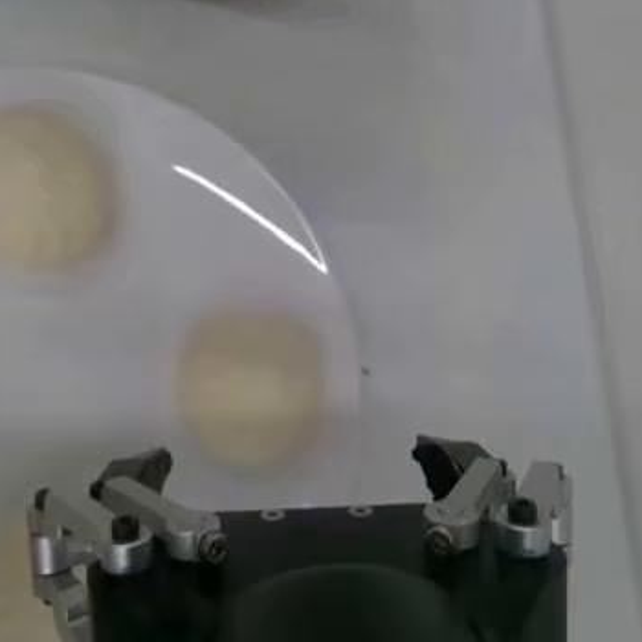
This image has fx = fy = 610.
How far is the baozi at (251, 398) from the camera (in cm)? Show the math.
Physical size ~ 9.0 cm
Opposite edges: (251, 310), (251, 470)
Size in pixels = 470 - 310 = 160 px
Depth = focal length * physical size / size in pixels = 610 * 9.0 / 160 = 34.3 cm
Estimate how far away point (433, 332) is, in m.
0.413
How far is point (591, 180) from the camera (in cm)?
50.1
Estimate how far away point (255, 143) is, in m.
0.393
